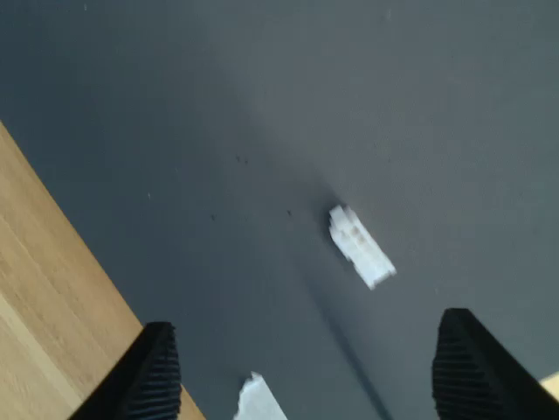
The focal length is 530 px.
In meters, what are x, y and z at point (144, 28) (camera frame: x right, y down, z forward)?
(-0.048, -0.064, 0.189)

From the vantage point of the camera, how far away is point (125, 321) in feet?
0.714

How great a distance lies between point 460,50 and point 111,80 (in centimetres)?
12.8

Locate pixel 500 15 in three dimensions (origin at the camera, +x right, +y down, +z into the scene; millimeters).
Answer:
(80, -71, 195)

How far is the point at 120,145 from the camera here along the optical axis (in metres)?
0.199

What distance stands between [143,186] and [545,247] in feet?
0.540

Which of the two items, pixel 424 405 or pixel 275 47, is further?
pixel 424 405

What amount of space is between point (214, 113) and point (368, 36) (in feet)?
0.207

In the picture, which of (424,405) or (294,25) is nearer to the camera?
(294,25)

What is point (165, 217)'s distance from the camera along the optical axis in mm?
208

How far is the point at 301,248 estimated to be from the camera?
0.704 feet

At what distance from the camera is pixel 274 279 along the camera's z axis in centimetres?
21.8

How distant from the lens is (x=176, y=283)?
0.216 metres

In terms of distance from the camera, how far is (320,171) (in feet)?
0.679

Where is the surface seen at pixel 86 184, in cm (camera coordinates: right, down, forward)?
(-7.3, -1.0, 20.2)

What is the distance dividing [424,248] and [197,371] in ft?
0.356

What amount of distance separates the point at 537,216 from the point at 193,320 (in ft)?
0.482

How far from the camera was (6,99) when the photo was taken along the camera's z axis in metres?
0.192

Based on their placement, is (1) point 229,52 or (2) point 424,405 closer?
(1) point 229,52

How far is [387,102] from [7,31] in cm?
13.8

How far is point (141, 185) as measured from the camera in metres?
0.204
